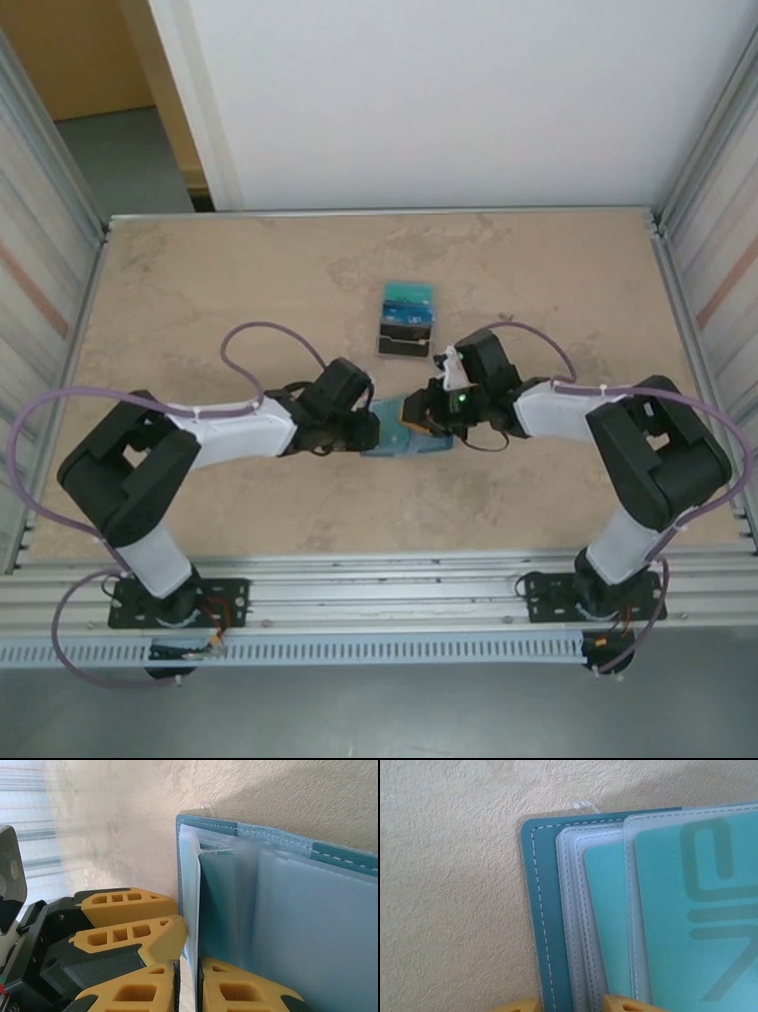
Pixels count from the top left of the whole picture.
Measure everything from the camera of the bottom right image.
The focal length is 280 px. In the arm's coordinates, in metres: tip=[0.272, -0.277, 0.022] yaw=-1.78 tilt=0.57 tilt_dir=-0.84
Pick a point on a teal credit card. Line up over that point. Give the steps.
Teal credit card: at (710, 916)
Where the gripper would land: (569, 1008)
Gap right in the picture ≈ 0.051 m
Gap up in the picture ≈ 0.030 m
Picture right, in the arm's axes = (cos(yaw), sin(yaw)) = (cos(-1.78), sin(-1.78)) = (-0.208, -0.978)
Picture up, in the arm's axes = (-sin(yaw), cos(yaw)) = (0.978, -0.208)
Move = gap right * picture right + gap up * picture up = 0.051 * (-0.208, -0.978) + 0.030 * (0.978, -0.208) = (0.019, -0.056) m
New position = tip + move = (0.272, -0.277) + (0.019, -0.056) = (0.291, -0.333) m
Length of the move = sqrt(0.019^2 + (-0.056)^2) = 0.059 m
Lined up before moving (within 0.02 m)? 0.059 >= 0.02, so no
